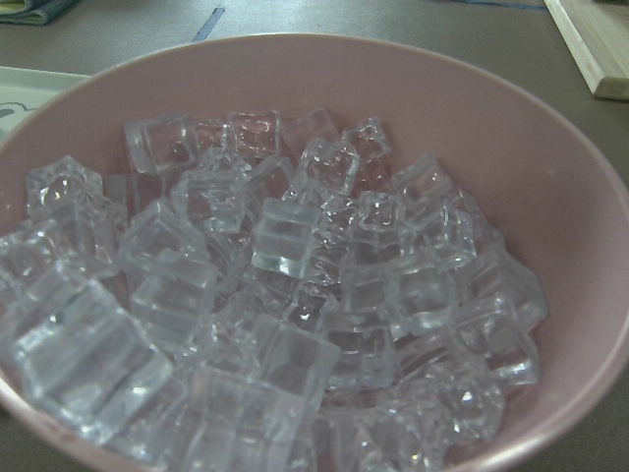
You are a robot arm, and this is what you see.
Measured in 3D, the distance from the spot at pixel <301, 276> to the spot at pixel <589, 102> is thirty-two centimetres.
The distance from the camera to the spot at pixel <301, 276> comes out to seventeen centimetres.
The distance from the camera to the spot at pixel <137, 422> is ten centimetres.
